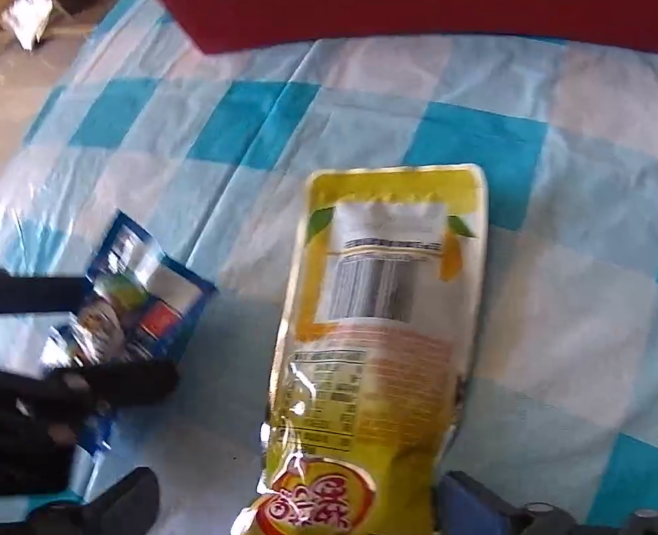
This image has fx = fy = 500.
### Compute the norm of the vector from the spot at (28, 279) to the spot at (487, 305). (in mm)
188 mm.

### Camera-to-spot at (28, 279) range in mm?
189 mm.

### Distance between the spot at (581, 24) and the spot at (300, 338) please
(in mm)
195 mm.

### What's the length of the vector from the spot at (16, 441) to the spot at (379, 406) in mm?
108 mm.

### What's the distance from my viewpoint to the spot at (508, 194) in mm?
184 mm.

### the spot at (379, 406) vs the spot at (581, 24), which is further away
The spot at (581, 24).

### what depth is the spot at (16, 441) at
(in mm)
100 mm.

### Where along the depth axis is the spot at (487, 305), counting from the camera in mm?
169 mm.

